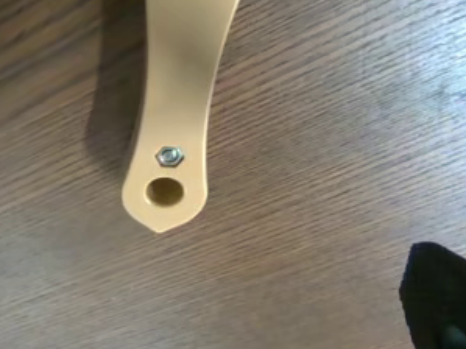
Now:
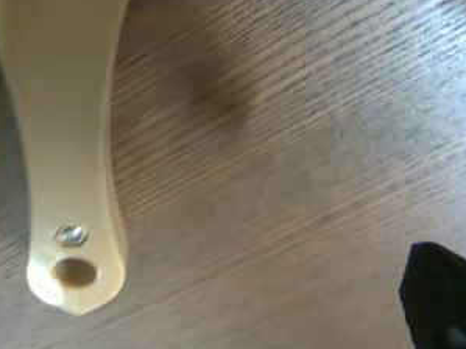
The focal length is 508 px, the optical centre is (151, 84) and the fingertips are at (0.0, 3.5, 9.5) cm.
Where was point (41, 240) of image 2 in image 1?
[143, 158]
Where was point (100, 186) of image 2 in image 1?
[204, 115]
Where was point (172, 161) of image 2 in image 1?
[255, 103]
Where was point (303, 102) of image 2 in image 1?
[376, 59]
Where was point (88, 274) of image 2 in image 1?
[175, 195]
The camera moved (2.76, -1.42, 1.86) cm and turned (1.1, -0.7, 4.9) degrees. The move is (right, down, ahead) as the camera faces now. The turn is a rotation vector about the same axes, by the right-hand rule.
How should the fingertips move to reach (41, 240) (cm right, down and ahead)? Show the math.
Match in image 1: (143, 158)
Lens distortion: small
Corrected for the turn = (143, 158) rotated by (-1.1, 0.7, -4.9) degrees = (156, 168)
Shift in x = 156 − 41 = 115 px
Pixels from centre = 156 − 151 = 5 px
Depth = (focal length × move right − pixels from centre × move ahead) / shift = (508 × 2.76 − 5 × 1.86) / 115 = (1402.08 − 9.3) / 115 = 1392.78 / 115 = 12.1 cm
Right of the camera = (x − centre x) × depth / focal length = (41 − 151) × 12.1 / 508 = -2.6 cm
Down from the camera = (y − centre y) × depth / focal length = (240 − 84) × 12.1 / 508 = 3.7 cm
From the fingertips = (right, down, depth) − fingertips = (-2.6, 3.7, 12.1) − (0.0, 3.5, 9.5) = (-2.6, 0.2, 2.6) cm
Is that point where the fingertips would close? no
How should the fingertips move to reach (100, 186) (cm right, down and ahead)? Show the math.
Match in image 1: (204, 115)
Lens distortion: small
Corrected for the turn = (204, 115) rotated by (-1.1, 0.7, -4.9) degrees = (213, 120)
Shift in x = 213 − 100 = 113 px
Pixels from centre = 213 − 151 = 62 px
Depth = (focal length × move right − pixels from centre × move ahead) / shift = (508 × 2.76 − 62 × 1.86) / 113 = (1402.08 − 115.32) / 113 = 1286.76 / 113 = 11.4 cm
Right of the camera = (x − centre x) × depth / focal length = (100 − 151) × 11.4 / 508 = -1.1 cm
Down from the camera = (y − centre y) × depth / focal length = (186 − 84) × 11.4 / 508 = 2.3 cm
From the fingertips = (right, down, depth) − fingertips = (-1.1, 2.3, 11.4) − (0.0, 3.5, 9.5) = (-1.1, -1.2, 1.9) cm
Is that point where the fingertips would close? no
